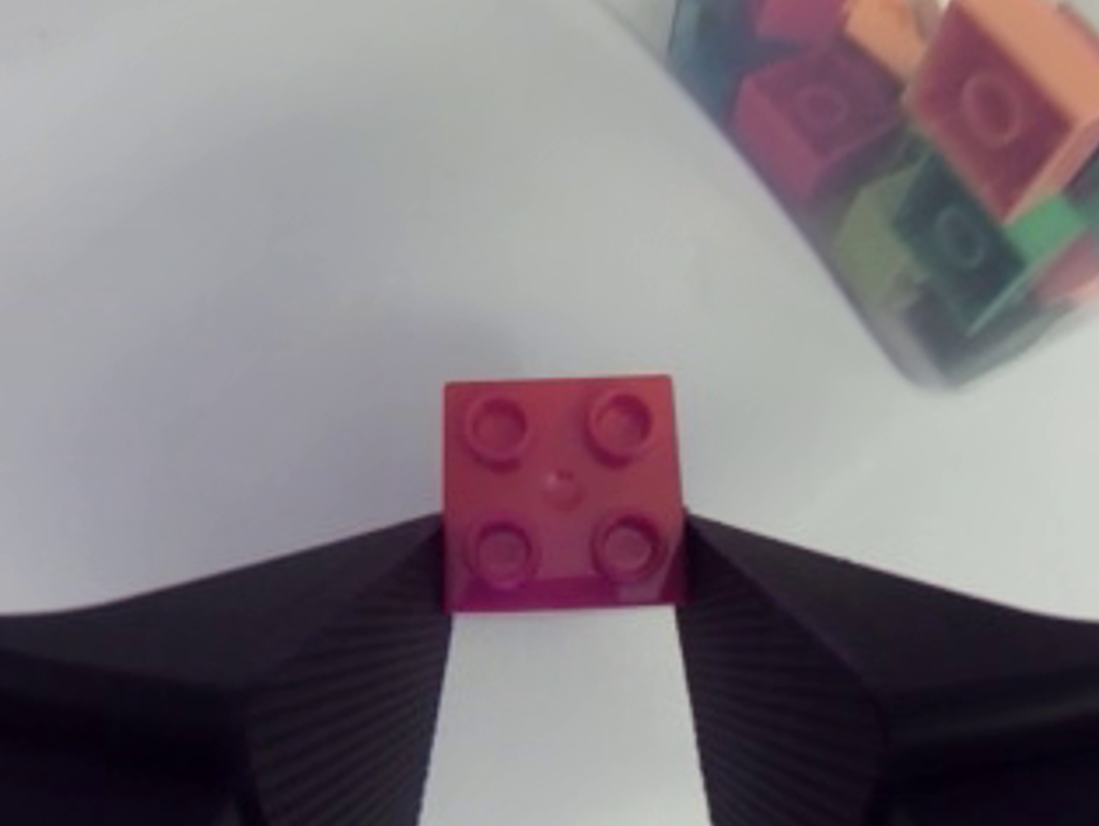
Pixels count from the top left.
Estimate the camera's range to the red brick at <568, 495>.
That's 0.099m.
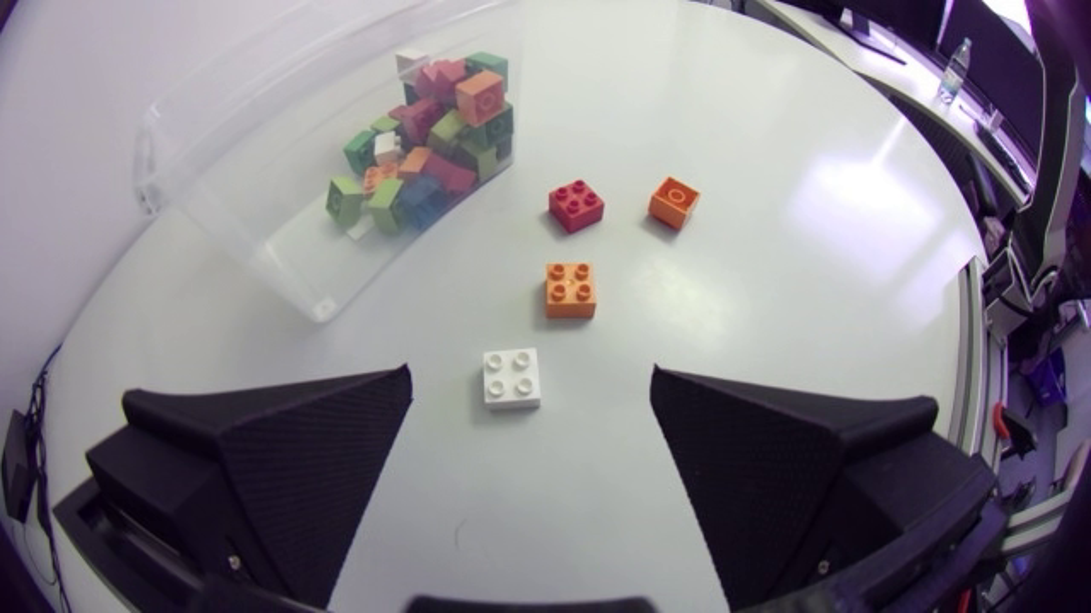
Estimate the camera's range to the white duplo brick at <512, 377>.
That's 0.216m.
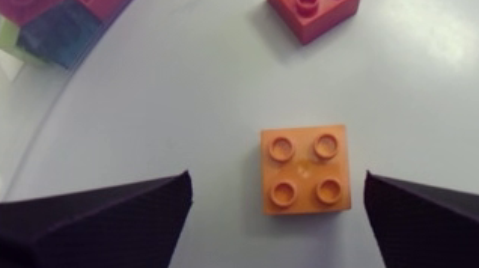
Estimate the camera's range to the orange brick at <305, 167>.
That's 0.119m.
